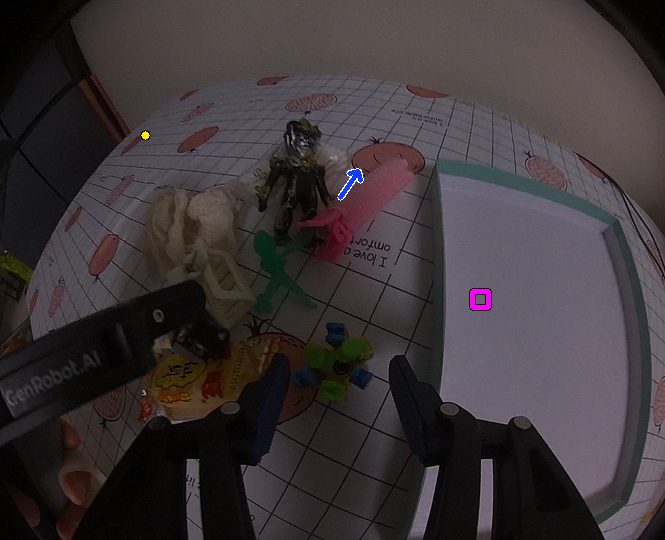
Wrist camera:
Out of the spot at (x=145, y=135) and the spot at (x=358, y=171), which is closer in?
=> the spot at (x=358, y=171)
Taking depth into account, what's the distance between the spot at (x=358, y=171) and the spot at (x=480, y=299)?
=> about 152 millimeters
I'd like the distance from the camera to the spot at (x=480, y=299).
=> about 155 millimeters
